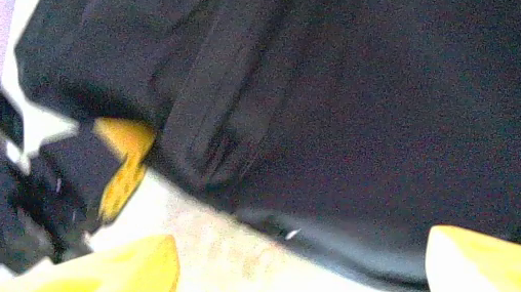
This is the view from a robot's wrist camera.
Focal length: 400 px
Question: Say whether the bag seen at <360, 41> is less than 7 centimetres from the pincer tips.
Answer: No

